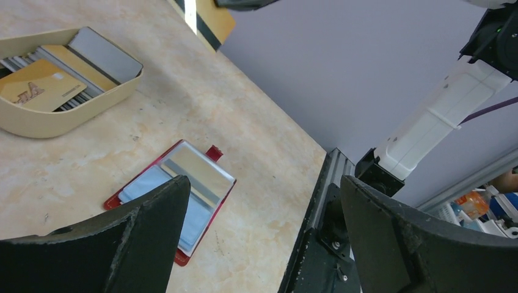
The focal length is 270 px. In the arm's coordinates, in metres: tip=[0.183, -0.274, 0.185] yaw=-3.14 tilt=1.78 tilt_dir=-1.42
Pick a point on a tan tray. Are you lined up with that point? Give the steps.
Tan tray: at (29, 123)
Spot straight below the gripper: below the image
Offset right in the image ≈ -0.166 m
Offset up in the image ≈ 0.098 m
Image right, in the arm's axes = (cos(yaw), sin(yaw)) = (cos(-3.14), sin(-3.14)) = (-1.000, -0.002)
Image up, in the arm's axes = (-sin(yaw), cos(yaw)) = (0.002, -1.000)
Move = offset right × image right + offset up × image up = -0.166 × (-1.000, -0.002) + 0.098 × (0.002, -1.000) = (0.166, -0.098) m
Target = tip + move = (0.183, -0.274) + (0.166, -0.098) = (0.349, -0.372) m
Length of the move = √(0.166² + (-0.098)²) = 0.193 m
Lined up (within 0.02 m)? 0.193 ≥ 0.02, so no
